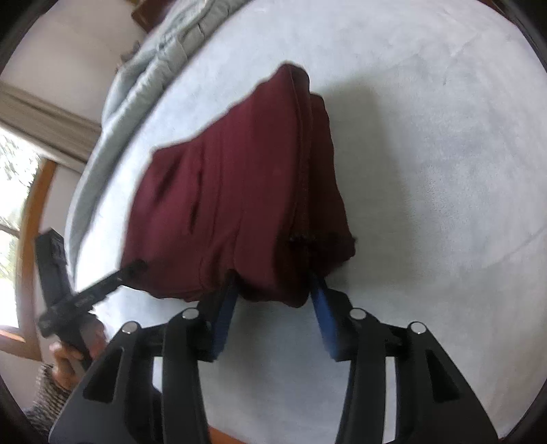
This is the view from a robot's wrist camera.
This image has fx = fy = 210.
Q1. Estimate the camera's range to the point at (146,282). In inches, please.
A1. roughly 7.6 inches

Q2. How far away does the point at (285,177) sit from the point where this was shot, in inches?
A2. roughly 4.3 inches

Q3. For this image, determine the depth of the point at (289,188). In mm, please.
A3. roughly 107 millimetres

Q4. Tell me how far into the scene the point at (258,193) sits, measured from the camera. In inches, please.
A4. roughly 4.7 inches

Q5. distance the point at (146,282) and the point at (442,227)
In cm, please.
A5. roughly 28.6 centimetres

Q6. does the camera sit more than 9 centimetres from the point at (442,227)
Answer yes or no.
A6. yes

